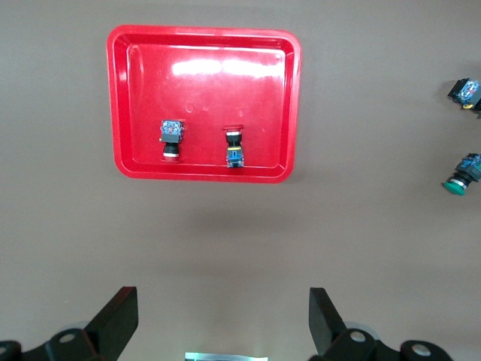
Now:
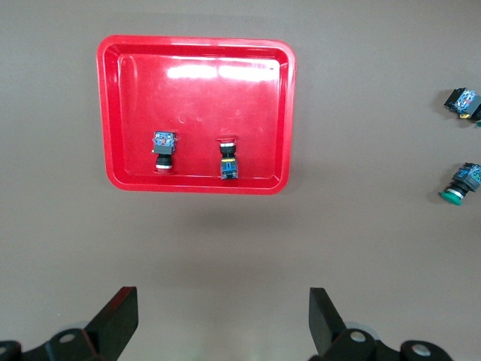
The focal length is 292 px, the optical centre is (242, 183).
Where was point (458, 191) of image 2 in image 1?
[461, 181]
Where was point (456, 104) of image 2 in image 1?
[460, 95]
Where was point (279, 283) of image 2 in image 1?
[283, 272]
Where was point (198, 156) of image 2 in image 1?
[204, 145]
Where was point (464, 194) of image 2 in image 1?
[467, 184]
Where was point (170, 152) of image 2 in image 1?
[177, 140]
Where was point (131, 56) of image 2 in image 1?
[140, 45]
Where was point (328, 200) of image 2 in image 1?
[332, 189]
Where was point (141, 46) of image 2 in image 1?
[150, 35]
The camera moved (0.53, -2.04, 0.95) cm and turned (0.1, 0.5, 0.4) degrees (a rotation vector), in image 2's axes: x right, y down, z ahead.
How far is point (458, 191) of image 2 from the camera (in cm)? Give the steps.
Same point in image 1: (461, 181)
Lens distortion: small
With the camera's turn undone = (461, 181) rotated by (-0.1, -0.5, -0.4) degrees = (457, 180)
Parallax in y = 180 − 191 = -11 px
Pixels from centre = 180 − 183 = -3 px
Depth = (focal length × move down − pixels from centre × move ahead) / parallax = (292 × (-2.04) − (-3) × 0.95) / (-11) = (-595.68 − (-2.85)) / (-11) = -592.83 / (-11) = 53.9 cm
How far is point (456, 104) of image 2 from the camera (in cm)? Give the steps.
Same point in image 1: (460, 95)
Lens distortion: small
With the camera's turn undone = (460, 95) rotated by (-0.1, -0.5, -0.4) degrees = (455, 95)
Parallax in y = 95 − 104 = -9 px, too small to triangulate
Depth by eye ≈ 50.0 cm
